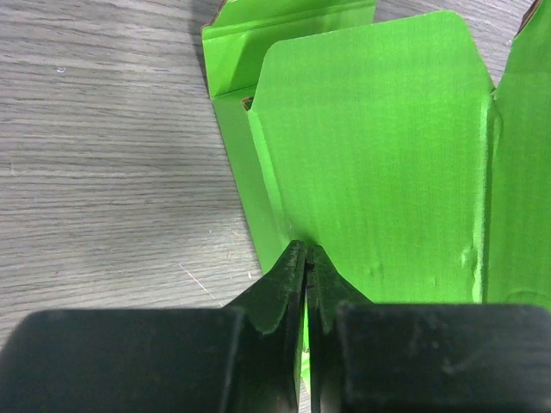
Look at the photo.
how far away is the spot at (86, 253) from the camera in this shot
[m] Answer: 0.147
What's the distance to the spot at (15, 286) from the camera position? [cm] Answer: 13.9
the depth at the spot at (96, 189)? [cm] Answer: 14.2
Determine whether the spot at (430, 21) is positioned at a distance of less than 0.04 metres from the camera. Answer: No
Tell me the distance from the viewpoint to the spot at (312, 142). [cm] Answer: 11.7
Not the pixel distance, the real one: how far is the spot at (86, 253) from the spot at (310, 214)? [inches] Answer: 3.4
